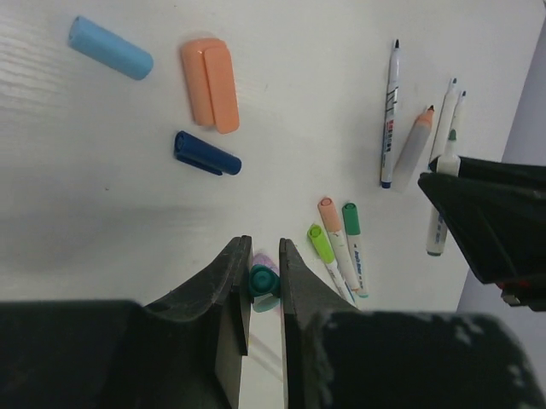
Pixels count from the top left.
What is the distance between the camera and the point at (x=243, y=302)?
~10.6 cm
What is the distance between the camera and the point at (x=56, y=190)?
~14.1 cm
What is the distance between the camera and the point at (x=451, y=116)?
~40.7 cm
